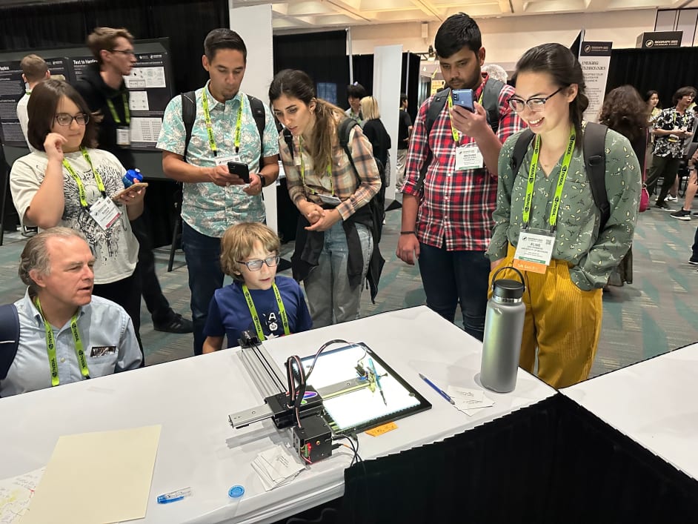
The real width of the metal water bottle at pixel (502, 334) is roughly 9 cm.
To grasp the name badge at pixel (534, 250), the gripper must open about 11 cm.
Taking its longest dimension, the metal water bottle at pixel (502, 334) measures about 30 cm.
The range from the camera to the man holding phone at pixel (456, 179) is 211 cm.
